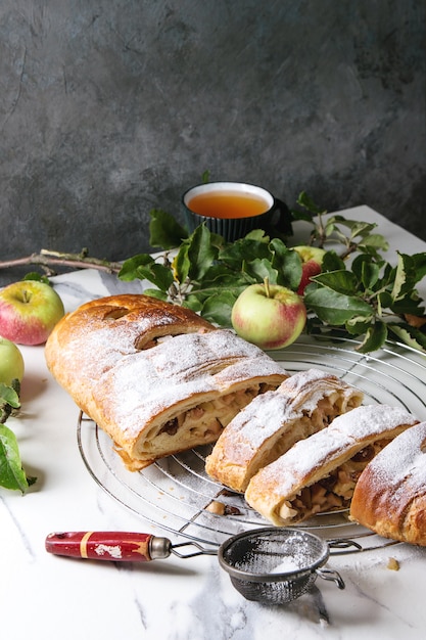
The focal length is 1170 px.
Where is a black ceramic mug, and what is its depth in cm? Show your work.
Location: (235, 210)
Opposite edges: (183, 202), (290, 217)
Span in pixels = sqrt((290 - 183)^2 + (217 - 202)^2) = 108 px
True span: about 11.1 cm
Distance from the camera = focal length * true span / span in pixels = 1170 * 11.1 / 108 = 120.2 cm
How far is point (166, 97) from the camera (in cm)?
123.0
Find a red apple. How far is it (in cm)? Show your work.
Location: (269, 315)
Opposite edges: (232, 311), (305, 320)
Span in pixels = sqrt((305 - 232)^2 + (320 - 311)^2) = 74 px
True span: about 6.5 cm
Distance from the camera = focal length * true span / span in pixels = 1170 * 6.5 / 74 = 102.8 cm
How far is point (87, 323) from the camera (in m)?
0.978
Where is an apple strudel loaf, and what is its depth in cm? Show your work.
Location: (155, 374)
Opposite edges: (45, 350), (276, 386)
Span in pixels = sqrt((276 - 45)^2 + (386 - 350)^2) = 234 px
True span: about 18.4 cm
Distance from the camera = focal length * true span / span in pixels = 1170 * 18.4 / 234 = 92.0 cm
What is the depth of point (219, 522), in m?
0.848
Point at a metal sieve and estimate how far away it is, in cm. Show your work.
Location: (238, 555)
Opposite edges: (45, 543), (342, 580)
Span in pixels = sqrt((342 - 45)^2 + (580 - 543)^2) = 299 px
True span: about 20.1 cm
Distance from the camera = focal length * true span / span in pixels = 1170 * 20.1 / 299 = 78.7 cm
